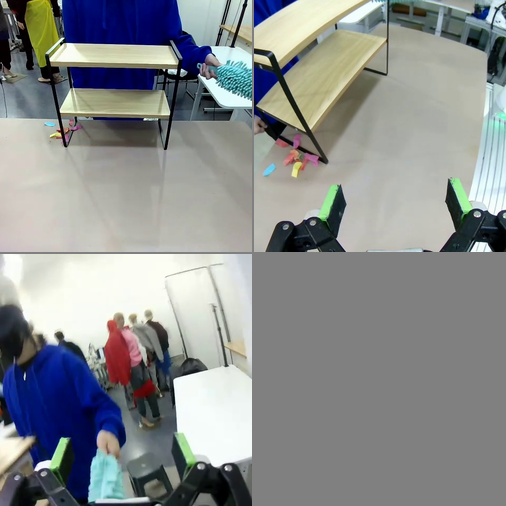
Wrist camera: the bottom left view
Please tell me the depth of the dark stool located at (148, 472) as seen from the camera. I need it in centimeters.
127.8

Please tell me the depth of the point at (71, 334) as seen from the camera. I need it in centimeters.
499.5

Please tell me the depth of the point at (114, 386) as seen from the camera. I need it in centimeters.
530.9

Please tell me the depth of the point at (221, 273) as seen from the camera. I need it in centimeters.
290.7

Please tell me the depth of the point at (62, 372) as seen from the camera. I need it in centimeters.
72.3

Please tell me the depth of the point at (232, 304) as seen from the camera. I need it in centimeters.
299.8

